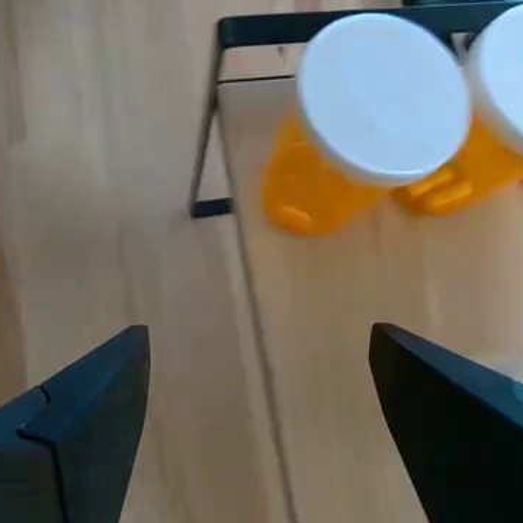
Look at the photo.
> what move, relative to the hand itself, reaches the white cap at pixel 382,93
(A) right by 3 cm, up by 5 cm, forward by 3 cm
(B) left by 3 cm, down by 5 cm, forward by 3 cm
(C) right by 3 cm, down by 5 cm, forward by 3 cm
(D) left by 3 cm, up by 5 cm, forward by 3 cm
(A)
